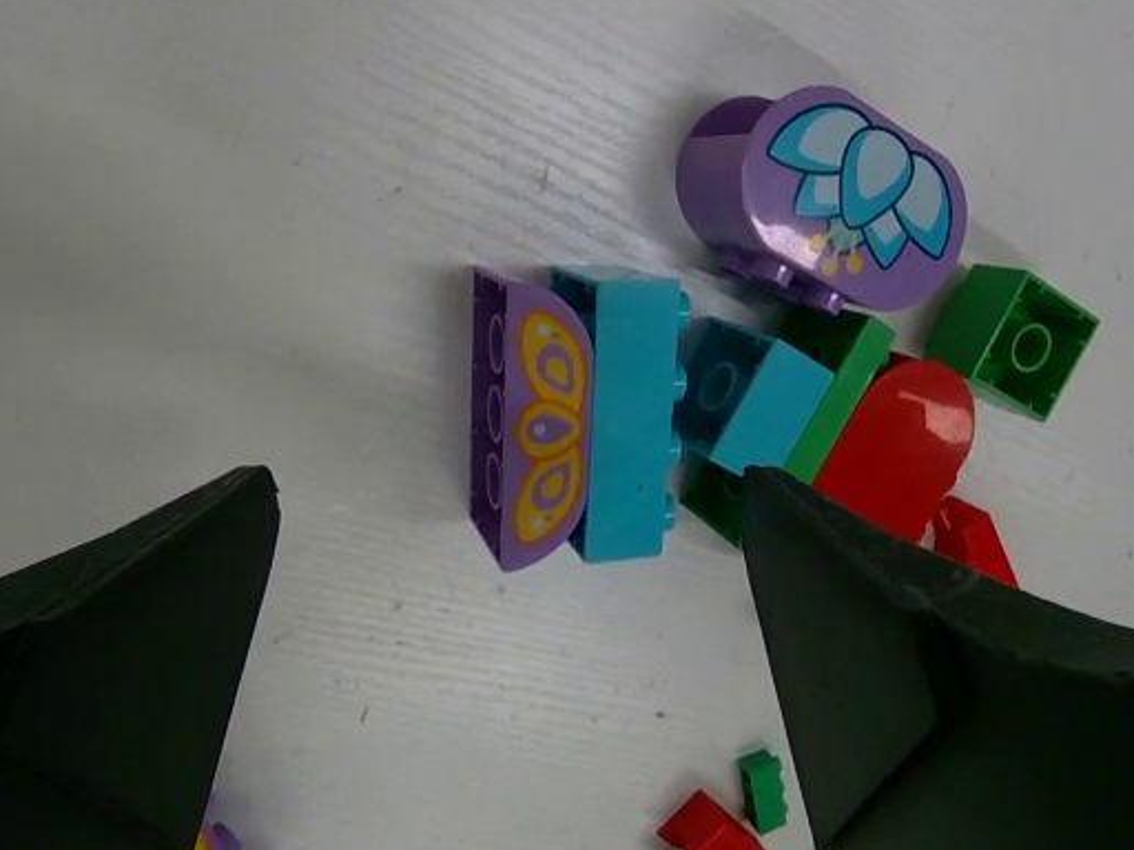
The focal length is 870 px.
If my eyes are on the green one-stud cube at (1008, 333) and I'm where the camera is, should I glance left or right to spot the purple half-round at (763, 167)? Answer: left
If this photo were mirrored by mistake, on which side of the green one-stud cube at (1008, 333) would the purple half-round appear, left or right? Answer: right
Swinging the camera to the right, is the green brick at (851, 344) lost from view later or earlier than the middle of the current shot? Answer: later
